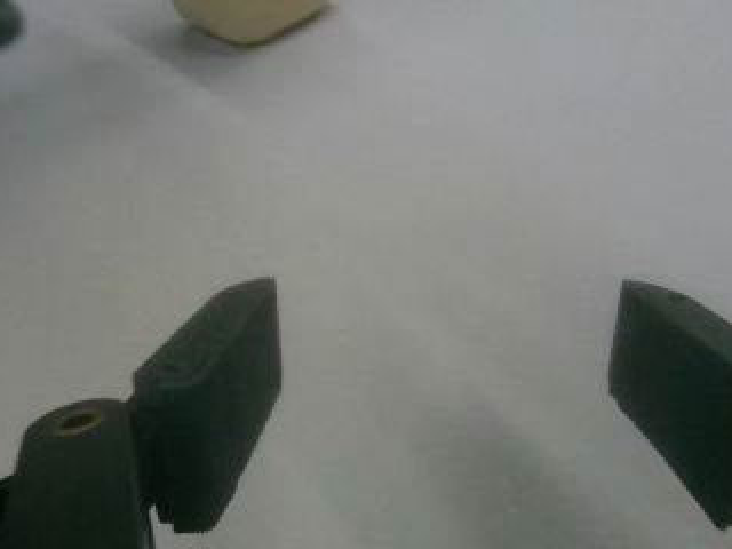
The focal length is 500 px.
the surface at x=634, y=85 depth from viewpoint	228 mm.
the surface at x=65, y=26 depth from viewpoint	352 mm.
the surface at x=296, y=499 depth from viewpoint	134 mm.
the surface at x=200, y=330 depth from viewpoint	80 mm.
